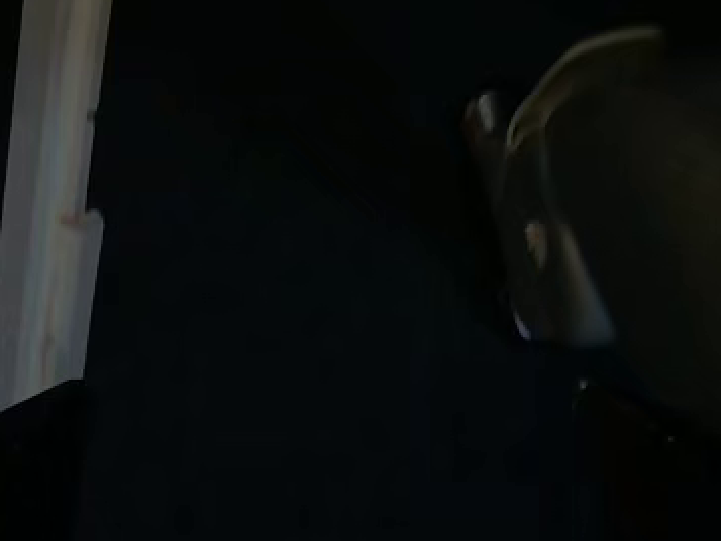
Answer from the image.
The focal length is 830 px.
**How far from the camera would you say the spot at pixel <207, 303> is?**
625 mm from the camera.

**the depth at the spot at pixel <239, 259>?**
Roughly 615 mm.

**Work out how far the spot at pixel <134, 136> is from the camera's viewpoint.**
About 603 mm.

**How distant is the spot at pixel <132, 11> from the spot at pixel <134, 136>?**
The distance is about 88 mm.

